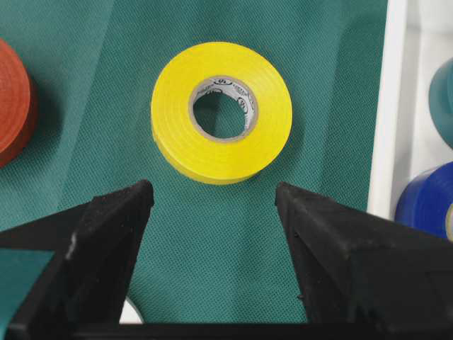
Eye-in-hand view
Check whether the width of the yellow roll at 178,135 is under 100 millimetres.
=> Yes
